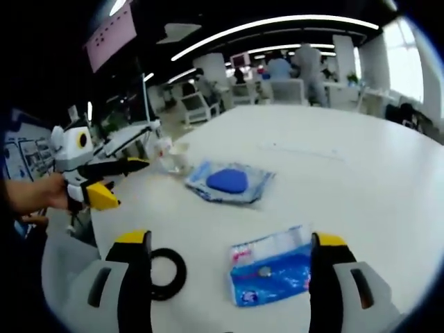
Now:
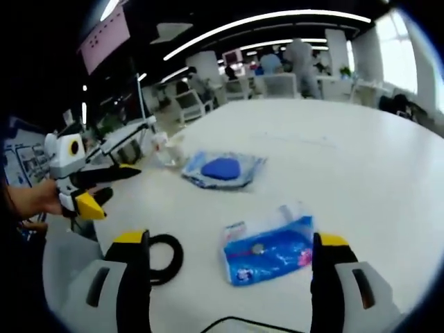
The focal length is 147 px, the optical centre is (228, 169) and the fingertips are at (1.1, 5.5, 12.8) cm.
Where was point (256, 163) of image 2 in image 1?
[264, 177]
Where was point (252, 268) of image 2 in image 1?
[258, 290]
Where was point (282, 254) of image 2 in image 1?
[289, 277]
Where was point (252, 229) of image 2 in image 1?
[259, 252]
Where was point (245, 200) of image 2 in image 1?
[252, 218]
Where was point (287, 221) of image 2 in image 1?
[296, 245]
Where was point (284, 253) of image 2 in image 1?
[291, 276]
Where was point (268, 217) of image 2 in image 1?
[276, 239]
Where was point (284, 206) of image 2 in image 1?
[294, 228]
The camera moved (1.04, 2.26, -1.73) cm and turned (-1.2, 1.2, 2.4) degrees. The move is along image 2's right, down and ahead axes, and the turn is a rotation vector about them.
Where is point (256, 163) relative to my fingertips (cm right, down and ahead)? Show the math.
Match in image 1: (264, 177)
Lens distortion: small
Corrected for the turn = (264, 177) rotated by (1.2, -1.2, -2.4) degrees = (261, 172)
Parallax in y = 172 - 163 = 9 px, too small to triangulate
Depth by eye ~ 34.6 cm
Right of the camera = (x - centre x) * depth / focal length = (256 - 228) * 34.6 / 147 = 6.6 cm
Down from the camera = (y - centre y) * depth / focal length = (163 - 169) * 34.6 / 147 = -1.4 cm
From the fingertips = (right, down, depth) - fingertips = (6.6, -1.4, 34.6) - (1.1, 5.5, 12.8) = (5.5, -6.9, 21.8) cm
Between the fingers? no
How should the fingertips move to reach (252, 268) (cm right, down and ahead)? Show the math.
Match in image 1: (258, 290)
Lens distortion: too large to triangulate
Depth by eye ~ 16.6 cm
Right of the camera ~ 3.3 cm
Down from the camera ~ 13.6 cm
From the fingertips = (right, down, depth) - fingertips = (3.3, 13.6, 16.6) - (1.1, 5.5, 12.8) = (2.2, 8.1, 3.8) cm
Between the fingers? no
